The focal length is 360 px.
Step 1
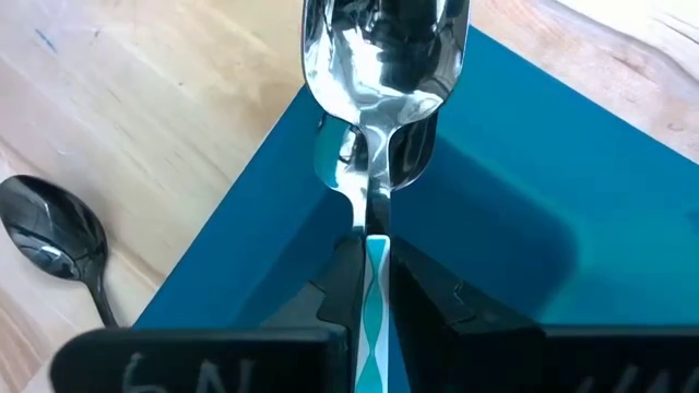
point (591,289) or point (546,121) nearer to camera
Point (546,121)

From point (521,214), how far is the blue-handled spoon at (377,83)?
About 0.097m

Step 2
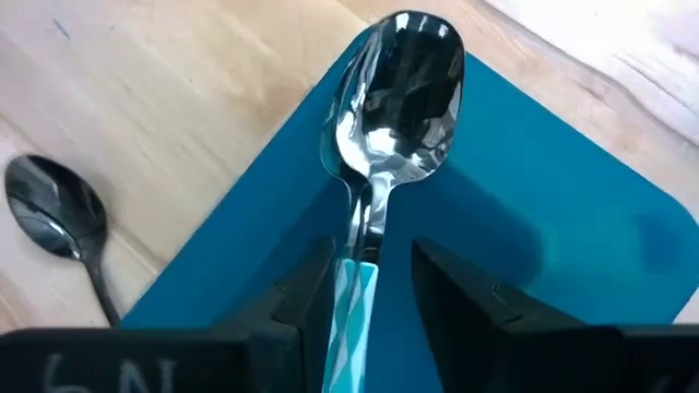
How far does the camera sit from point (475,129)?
About 0.143m

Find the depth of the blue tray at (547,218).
About 0.156m

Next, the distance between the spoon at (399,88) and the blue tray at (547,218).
About 0.096m

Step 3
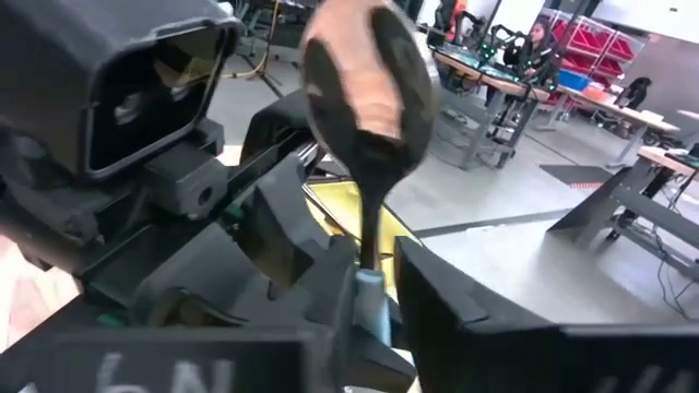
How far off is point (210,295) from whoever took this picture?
About 0.093m

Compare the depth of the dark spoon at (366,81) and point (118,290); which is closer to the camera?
Point (118,290)

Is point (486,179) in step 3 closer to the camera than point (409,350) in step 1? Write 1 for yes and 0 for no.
0

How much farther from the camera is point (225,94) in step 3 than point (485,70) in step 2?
3.237m

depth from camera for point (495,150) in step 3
About 3.620m

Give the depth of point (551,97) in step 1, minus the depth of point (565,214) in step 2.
-0.046m

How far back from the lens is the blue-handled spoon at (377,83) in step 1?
About 0.092m

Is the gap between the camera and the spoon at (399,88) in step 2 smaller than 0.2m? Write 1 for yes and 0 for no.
1

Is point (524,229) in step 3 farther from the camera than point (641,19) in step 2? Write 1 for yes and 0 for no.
1

